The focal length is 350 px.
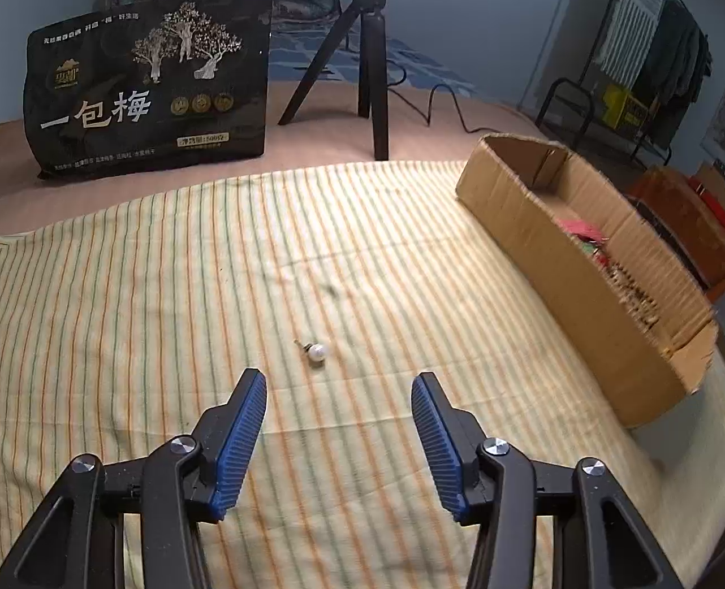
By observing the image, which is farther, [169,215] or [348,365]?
[169,215]

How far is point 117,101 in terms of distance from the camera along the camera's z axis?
211 millimetres

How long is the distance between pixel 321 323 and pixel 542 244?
162 mm

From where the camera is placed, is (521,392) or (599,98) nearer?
(521,392)

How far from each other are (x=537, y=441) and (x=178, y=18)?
0.40 metres

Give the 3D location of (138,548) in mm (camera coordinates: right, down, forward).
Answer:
(-93, 110, 96)

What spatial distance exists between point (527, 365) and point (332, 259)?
0.471ft

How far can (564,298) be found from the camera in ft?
0.71

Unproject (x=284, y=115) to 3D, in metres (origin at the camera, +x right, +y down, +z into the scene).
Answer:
(-0.085, -0.202, 0.348)

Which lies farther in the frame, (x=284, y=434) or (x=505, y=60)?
(x=505, y=60)

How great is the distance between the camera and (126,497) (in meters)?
0.06

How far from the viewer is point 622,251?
0.971 ft

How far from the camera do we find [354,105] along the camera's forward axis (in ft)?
1.37

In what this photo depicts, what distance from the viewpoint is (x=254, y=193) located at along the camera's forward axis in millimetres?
249

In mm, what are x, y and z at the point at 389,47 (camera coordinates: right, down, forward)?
(101, -767, 890)

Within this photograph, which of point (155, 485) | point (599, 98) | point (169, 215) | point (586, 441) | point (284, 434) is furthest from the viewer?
point (599, 98)

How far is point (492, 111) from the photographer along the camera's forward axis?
564 mm

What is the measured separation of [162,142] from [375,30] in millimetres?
220

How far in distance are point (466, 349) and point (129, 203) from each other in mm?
256

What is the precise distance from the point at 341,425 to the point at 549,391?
13.4 centimetres

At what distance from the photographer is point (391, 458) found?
0.15 meters

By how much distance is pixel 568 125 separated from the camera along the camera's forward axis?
6.432 feet

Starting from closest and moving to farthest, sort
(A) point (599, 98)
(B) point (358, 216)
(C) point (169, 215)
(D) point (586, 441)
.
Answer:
(D) point (586, 441) < (C) point (169, 215) < (B) point (358, 216) < (A) point (599, 98)
